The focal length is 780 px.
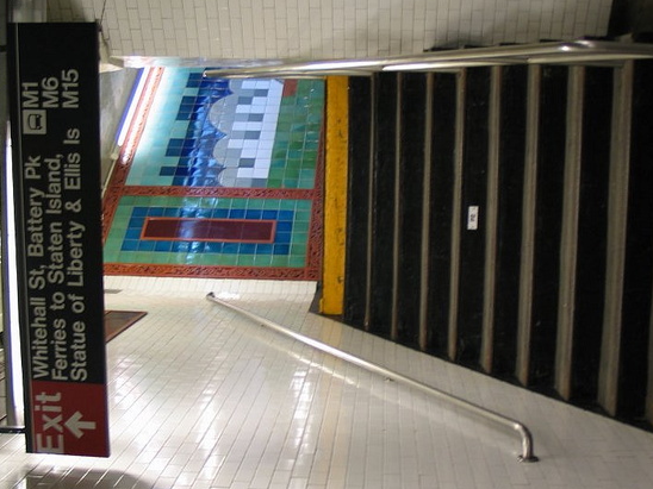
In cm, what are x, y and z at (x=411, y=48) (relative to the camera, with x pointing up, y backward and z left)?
(137, -542, -59)

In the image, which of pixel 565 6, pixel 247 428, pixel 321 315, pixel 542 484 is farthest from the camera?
pixel 321 315

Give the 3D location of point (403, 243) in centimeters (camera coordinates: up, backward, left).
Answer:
(1, -599, -59)

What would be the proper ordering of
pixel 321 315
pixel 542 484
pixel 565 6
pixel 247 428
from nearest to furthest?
pixel 542 484
pixel 247 428
pixel 565 6
pixel 321 315

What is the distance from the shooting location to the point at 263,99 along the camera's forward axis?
9754 millimetres

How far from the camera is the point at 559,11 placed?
5088 mm

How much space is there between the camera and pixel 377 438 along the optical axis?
415cm

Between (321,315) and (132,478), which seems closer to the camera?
(132,478)

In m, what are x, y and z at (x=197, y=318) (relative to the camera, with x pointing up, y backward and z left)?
(-0.63, -6.71, 1.10)

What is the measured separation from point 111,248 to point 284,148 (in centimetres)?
224

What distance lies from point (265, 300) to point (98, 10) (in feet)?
10.3

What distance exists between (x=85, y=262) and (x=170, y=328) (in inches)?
119

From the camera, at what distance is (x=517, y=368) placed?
16.9 ft

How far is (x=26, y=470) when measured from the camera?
376 cm

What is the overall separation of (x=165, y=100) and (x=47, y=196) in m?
6.77

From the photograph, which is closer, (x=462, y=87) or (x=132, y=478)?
(x=132, y=478)

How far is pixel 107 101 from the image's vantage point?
30.3 feet

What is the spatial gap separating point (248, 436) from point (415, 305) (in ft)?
7.32

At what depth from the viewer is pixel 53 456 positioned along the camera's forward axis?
3.95 metres

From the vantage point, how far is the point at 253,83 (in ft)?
33.0

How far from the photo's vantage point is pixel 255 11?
518cm

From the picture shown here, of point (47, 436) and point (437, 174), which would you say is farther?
point (437, 174)

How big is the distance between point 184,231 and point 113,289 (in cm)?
99
